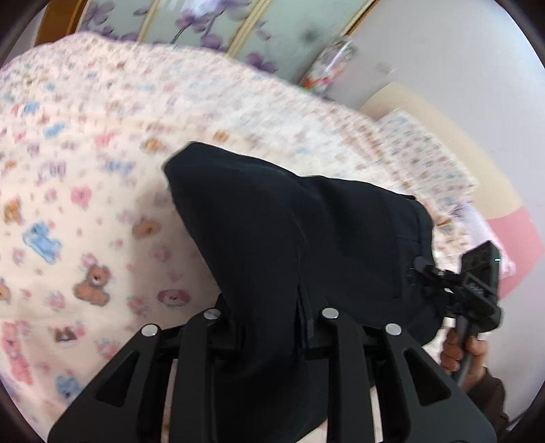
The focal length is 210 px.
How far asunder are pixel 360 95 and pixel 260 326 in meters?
1.827

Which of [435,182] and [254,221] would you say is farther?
[435,182]

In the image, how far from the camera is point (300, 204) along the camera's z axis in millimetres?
159

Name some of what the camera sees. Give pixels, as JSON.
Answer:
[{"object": "bed", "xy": [85, 211]}, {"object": "black pants", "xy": [290, 245]}]

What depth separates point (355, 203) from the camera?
7.46 inches

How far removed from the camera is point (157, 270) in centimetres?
15.6

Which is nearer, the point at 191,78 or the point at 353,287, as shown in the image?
the point at 353,287

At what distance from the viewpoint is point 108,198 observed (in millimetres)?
165

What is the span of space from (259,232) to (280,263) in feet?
0.071

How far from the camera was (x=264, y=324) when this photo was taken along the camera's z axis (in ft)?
0.307

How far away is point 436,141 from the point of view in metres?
0.775

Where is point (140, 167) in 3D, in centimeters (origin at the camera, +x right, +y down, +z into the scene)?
(-15.7, -6.5, 20.8)

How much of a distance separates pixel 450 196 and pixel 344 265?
935 mm

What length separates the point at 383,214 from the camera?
201 millimetres

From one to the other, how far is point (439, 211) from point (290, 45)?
6.118ft

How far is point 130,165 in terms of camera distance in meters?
0.201

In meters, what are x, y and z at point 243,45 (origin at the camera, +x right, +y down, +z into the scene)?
(-0.255, -1.569, 1.346)

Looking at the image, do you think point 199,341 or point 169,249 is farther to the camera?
point 169,249
